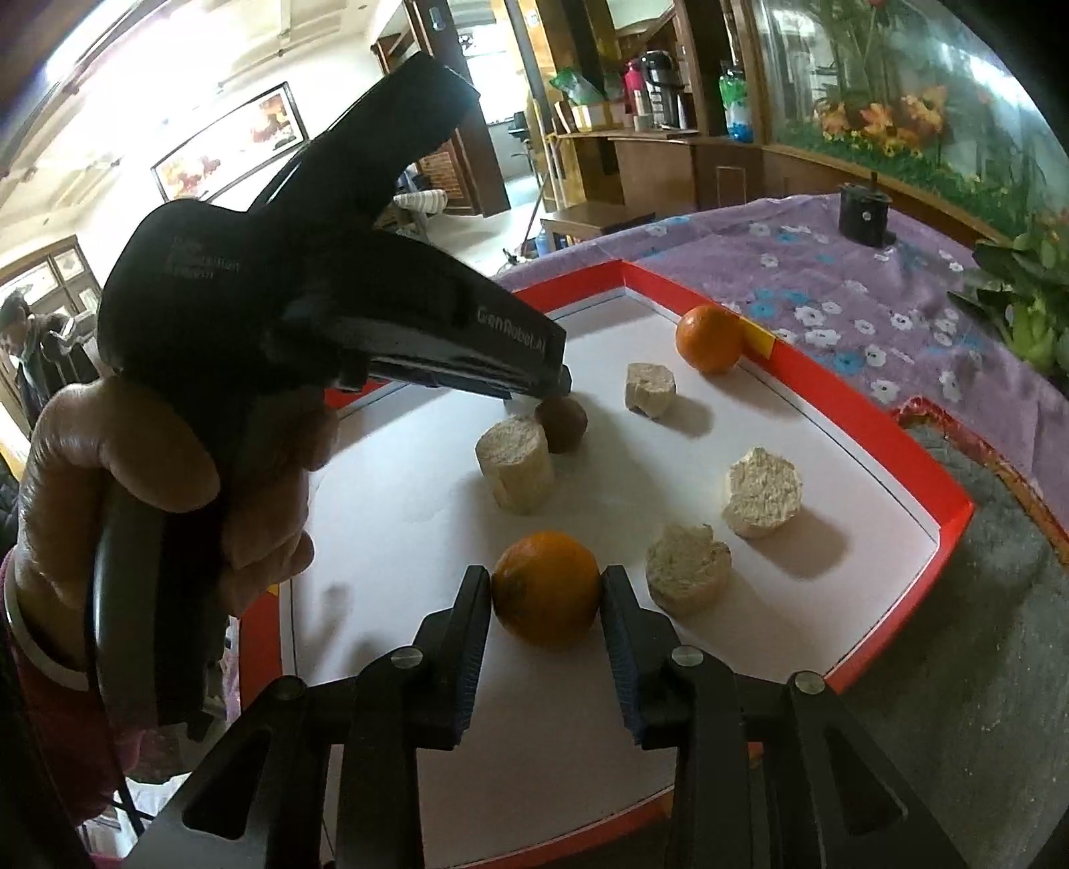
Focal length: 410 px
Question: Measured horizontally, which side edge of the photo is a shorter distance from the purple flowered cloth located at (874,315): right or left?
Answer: right

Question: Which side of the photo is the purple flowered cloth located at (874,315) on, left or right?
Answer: right

